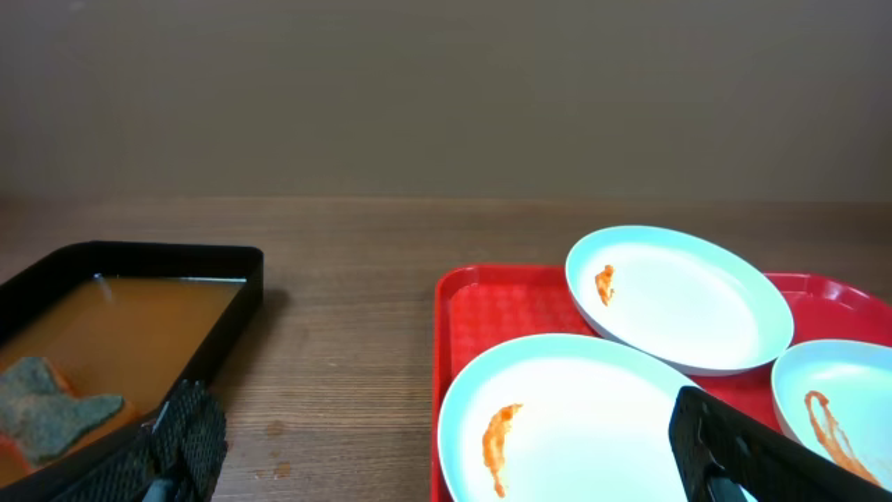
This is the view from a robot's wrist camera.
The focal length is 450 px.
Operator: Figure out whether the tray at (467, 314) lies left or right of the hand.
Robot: right
